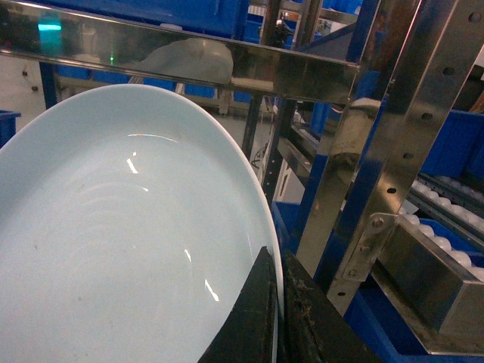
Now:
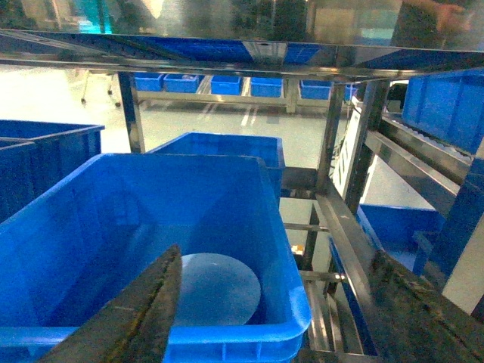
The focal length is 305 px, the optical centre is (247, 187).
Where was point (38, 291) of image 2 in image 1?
out of view
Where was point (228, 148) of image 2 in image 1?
hidden
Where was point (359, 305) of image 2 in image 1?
hidden
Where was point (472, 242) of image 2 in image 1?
[312, 220]
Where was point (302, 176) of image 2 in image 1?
hidden
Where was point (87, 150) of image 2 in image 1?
[0, 136]
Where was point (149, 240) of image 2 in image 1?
hidden
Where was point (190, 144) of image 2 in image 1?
hidden
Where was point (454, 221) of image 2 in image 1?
[305, 206]
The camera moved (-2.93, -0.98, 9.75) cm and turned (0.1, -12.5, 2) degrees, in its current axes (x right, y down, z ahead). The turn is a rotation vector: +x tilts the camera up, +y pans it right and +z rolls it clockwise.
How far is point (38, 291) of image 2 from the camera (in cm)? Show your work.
Same point in image 1: out of view, so can't triangulate
Estimated depth ≈ 38.6 cm
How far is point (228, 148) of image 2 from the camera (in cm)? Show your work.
Same point in image 1: hidden, so can't triangulate
Estimated depth ≈ 107.0 cm
